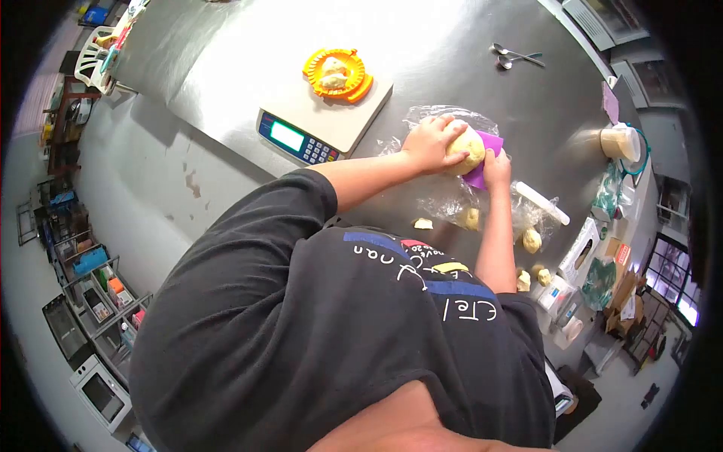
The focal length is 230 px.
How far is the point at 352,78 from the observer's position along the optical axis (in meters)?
0.346

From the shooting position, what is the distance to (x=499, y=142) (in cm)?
37.0

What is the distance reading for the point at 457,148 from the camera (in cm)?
37.5

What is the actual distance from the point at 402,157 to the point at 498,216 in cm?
20.0

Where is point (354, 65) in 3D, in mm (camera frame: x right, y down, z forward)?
(1, -297, 340)

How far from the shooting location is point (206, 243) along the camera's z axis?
0.481 feet

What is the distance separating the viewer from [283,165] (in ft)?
1.553

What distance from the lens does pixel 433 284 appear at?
224mm

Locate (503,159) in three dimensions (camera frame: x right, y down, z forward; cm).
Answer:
(28.8, -13.7, 36.2)

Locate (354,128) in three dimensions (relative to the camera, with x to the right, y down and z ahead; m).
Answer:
(0.000, -0.181, 0.384)

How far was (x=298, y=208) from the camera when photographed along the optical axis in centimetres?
25.1

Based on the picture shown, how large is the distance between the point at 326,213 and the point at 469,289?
19.4cm

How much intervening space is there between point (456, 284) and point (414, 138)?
0.898 feet

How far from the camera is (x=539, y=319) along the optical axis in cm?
63.4

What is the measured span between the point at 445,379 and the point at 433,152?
0.341 meters

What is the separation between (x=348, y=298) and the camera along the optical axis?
0.148 metres
